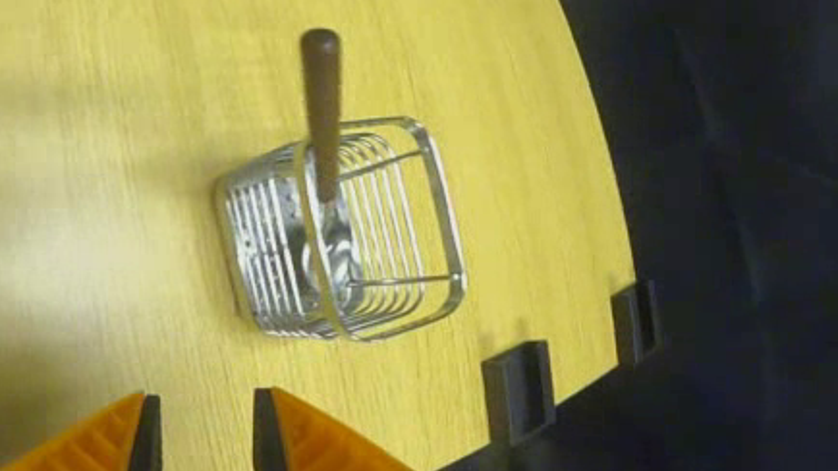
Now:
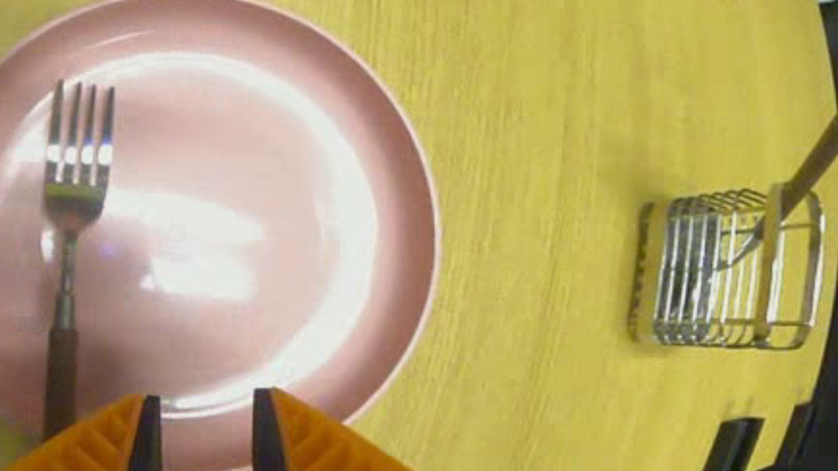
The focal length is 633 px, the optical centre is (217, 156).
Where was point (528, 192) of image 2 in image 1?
[27, 225]
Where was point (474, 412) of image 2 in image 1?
hidden
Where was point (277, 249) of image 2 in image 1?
out of view
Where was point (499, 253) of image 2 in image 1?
[12, 299]
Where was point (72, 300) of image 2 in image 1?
out of view
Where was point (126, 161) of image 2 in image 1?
out of view
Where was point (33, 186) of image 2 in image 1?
out of view
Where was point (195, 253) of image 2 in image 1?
out of view
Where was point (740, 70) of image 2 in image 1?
out of view
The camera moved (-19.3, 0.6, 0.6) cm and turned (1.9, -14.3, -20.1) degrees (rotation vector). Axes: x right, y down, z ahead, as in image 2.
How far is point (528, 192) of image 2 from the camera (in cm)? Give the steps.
In image 1: (27, 225)
Lens distortion: too large to triangulate
Depth by eye ≈ 30.9 cm
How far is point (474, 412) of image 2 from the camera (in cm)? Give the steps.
In image 1: hidden, so can't triangulate
Depth by eye ≈ 27.9 cm
